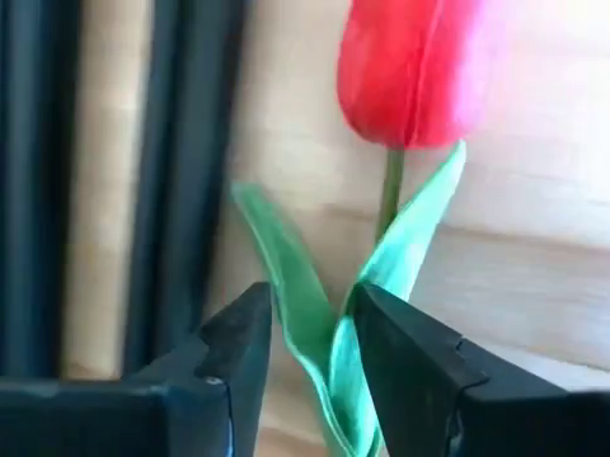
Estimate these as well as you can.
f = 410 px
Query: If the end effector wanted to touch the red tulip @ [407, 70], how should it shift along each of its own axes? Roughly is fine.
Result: For the tool tip to get to the red tulip @ [407, 70], move it 2 cm to the right, 6 cm up and 1 cm back.
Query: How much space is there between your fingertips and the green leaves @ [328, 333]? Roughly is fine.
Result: Distance from the claw tips to the green leaves @ [328, 333] is estimated at 1 cm.
